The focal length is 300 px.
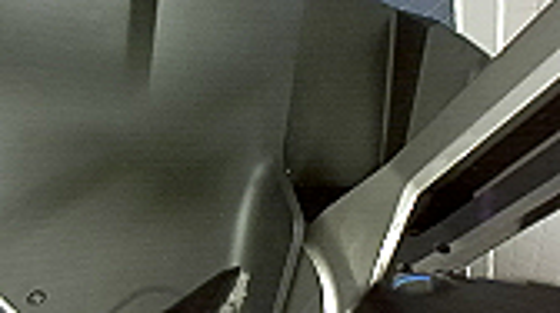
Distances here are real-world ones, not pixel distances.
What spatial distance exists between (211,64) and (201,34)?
0.022 m

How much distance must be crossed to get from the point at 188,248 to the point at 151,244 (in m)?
0.030

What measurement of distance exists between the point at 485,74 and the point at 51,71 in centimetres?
25.9

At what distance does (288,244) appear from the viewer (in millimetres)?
256

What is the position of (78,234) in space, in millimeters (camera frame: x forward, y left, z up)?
(202, 134, -48)

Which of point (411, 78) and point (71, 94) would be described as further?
point (411, 78)

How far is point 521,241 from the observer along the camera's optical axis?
1.122m

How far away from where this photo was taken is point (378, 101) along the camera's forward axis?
39.2 centimetres

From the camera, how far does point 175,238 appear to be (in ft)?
0.793

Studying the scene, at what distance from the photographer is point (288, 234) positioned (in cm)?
25.6

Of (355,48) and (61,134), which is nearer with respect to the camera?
(61,134)

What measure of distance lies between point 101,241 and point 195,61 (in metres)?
0.147

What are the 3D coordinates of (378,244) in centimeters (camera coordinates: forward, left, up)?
(22.1, -7.6, -5.9)

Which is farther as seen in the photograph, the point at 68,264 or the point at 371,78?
the point at 371,78

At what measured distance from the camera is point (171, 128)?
224 mm

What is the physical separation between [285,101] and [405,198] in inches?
5.18

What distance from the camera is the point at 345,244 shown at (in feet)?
0.780

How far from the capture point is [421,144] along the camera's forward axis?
0.208 metres

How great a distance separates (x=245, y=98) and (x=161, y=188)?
0.099 m

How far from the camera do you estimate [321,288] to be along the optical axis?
0.242 m

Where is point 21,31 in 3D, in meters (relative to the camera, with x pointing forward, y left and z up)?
(0.167, 0.143, 0.075)

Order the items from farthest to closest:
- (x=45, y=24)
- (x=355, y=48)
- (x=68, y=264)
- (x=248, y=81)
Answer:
(x=355, y=48)
(x=248, y=81)
(x=68, y=264)
(x=45, y=24)

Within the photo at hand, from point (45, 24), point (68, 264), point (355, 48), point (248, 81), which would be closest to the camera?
point (45, 24)
